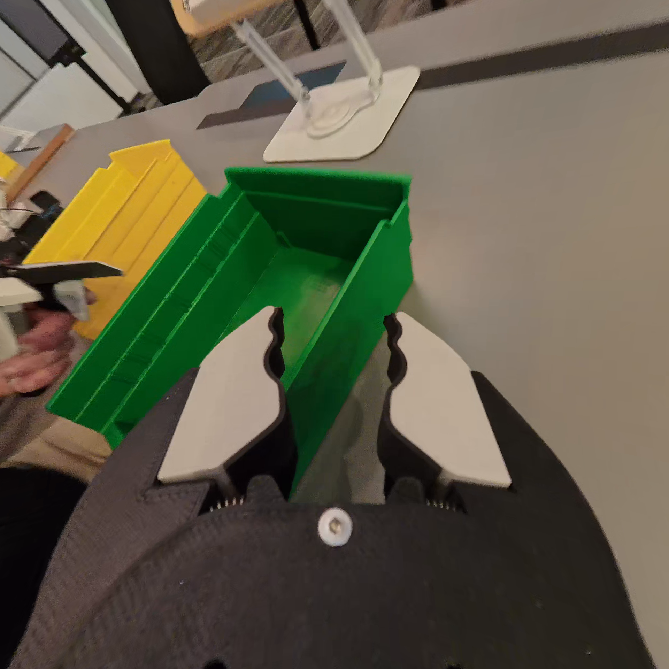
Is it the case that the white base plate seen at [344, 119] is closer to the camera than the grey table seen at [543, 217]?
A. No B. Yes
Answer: A
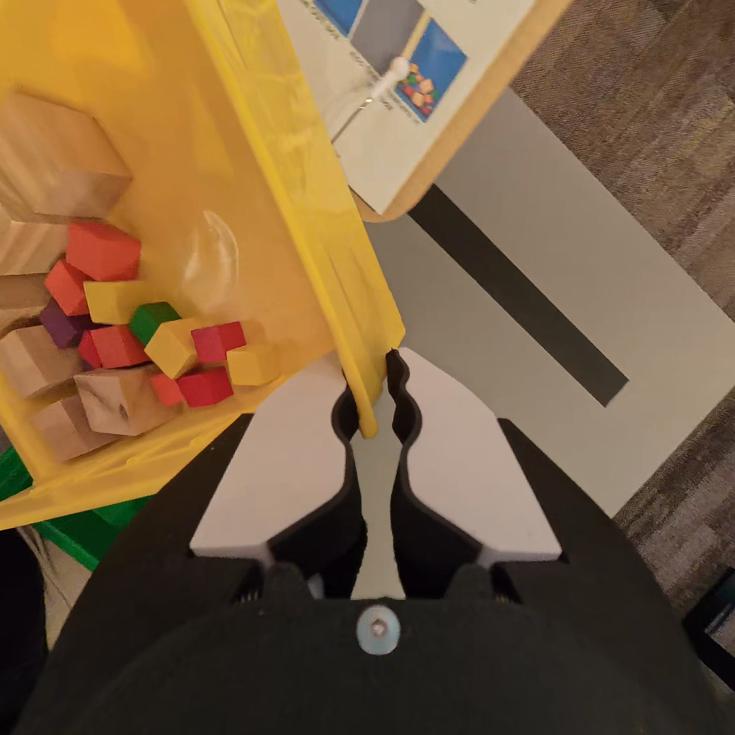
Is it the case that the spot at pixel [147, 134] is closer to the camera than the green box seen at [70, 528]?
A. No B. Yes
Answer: B
